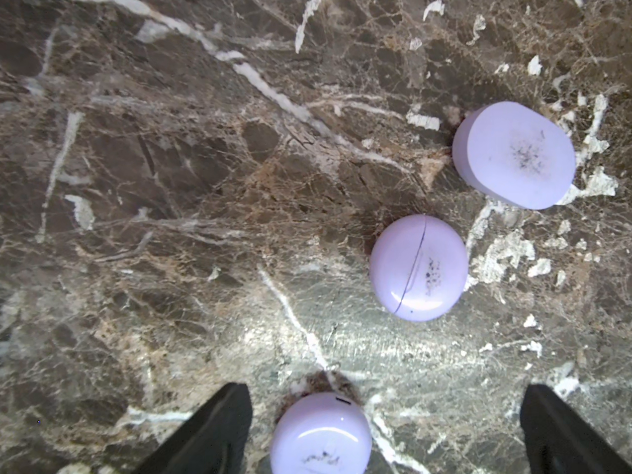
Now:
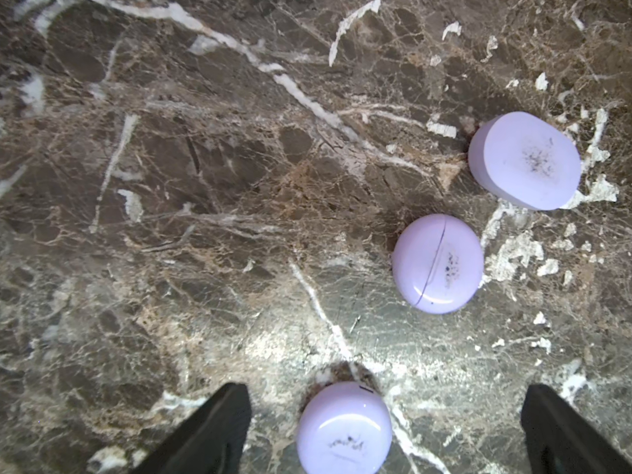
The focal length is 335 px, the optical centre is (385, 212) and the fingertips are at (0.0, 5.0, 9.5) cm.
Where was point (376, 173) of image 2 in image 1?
[351, 171]
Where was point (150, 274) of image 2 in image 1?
[106, 285]
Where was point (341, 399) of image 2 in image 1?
[317, 411]
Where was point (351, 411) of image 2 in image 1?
[327, 424]
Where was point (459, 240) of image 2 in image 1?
[440, 243]
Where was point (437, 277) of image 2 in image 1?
[417, 284]
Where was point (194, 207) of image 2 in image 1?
[151, 212]
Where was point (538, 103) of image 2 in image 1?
[530, 89]
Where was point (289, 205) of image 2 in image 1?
[255, 207]
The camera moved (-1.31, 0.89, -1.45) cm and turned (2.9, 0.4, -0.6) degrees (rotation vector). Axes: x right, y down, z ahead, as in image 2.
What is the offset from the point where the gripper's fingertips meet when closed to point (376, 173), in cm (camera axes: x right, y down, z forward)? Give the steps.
Match in image 1: (351, 171)
Lens distortion: small
Without the rotation = (351, 171) rotated by (-2.9, -0.4, 0.6) degrees = (349, 188)
Shift in x = 349 - 376 = -27 px
Pixels from centre = 349 - 385 = -36 px
Depth = (focal length * move right - pixels from centre * move ahead) / shift = (335 * (-1.31) - (-36) * (-1.45)) / (-27) = (-438.85 - 52.2) / (-27) = -491.05 / (-27) = 18.2 cm
Right of the camera = (x - centre x) * depth / focal length = (376 - 385) * 18.2 / 335 = -0.5 cm
Down from the camera = (y - centre y) * depth / focal length = (173 - 212) * 18.2 / 335 = -2.1 cm
From the fingertips = (right, down, depth) - fingertips = (-0.5, -2.1, 18.2) - (0.0, 5.0, 9.5) = (-0.5, -7.1, 8.7) cm
If I closed now, would that point be between the fingertips? no
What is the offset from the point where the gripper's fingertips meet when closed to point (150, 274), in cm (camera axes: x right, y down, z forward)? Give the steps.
Match in image 1: (106, 285)
Lens distortion: small
Without the rotation = (106, 285) rotated by (-2.9, -0.4, 0.6) degrees = (98, 300)
Shift in x = 98 - 150 = -52 px
Pixels from centre = 98 - 385 = -287 px
Depth = (focal length * move right - pixels from centre * move ahead) / shift = (335 * (-1.31) - (-287) * (-1.45)) / (-52) = (-438.85 - 416.15) / (-52) = -855 / (-52) = 16.4 cm
Right of the camera ~ -11.5 cm
Down from the camera ~ 2.8 cm
From the fingertips = (right, down, depth) - fingertips = (-11.5, 2.8, 16.4) - (0.0, 5.0, 9.5) = (-11.5, -2.2, 6.9) cm
If I closed now, would that point be between the fingertips? no
